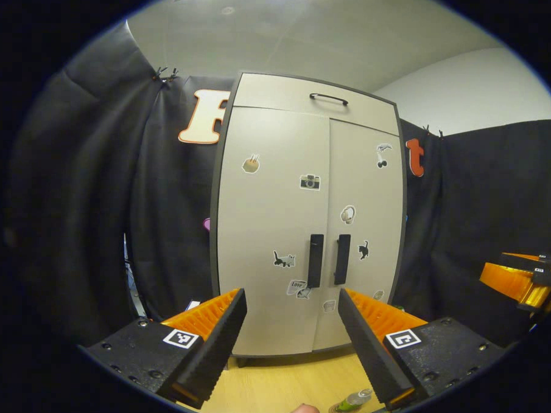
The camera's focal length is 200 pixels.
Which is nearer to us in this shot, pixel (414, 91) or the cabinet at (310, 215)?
The cabinet at (310, 215), by the look of it.
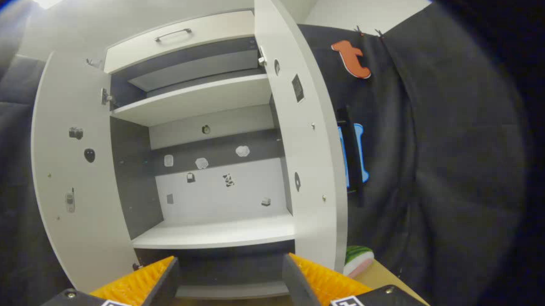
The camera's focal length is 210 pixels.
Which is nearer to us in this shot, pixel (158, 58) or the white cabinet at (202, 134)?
Pixel (158, 58), by the look of it.
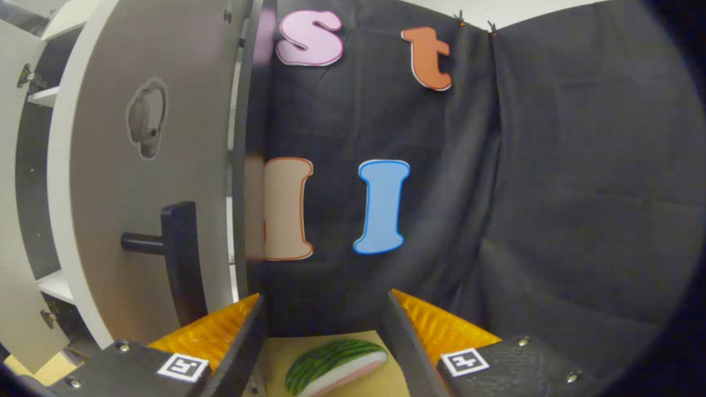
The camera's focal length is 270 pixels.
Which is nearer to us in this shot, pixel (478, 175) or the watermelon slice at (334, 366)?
The watermelon slice at (334, 366), by the look of it.
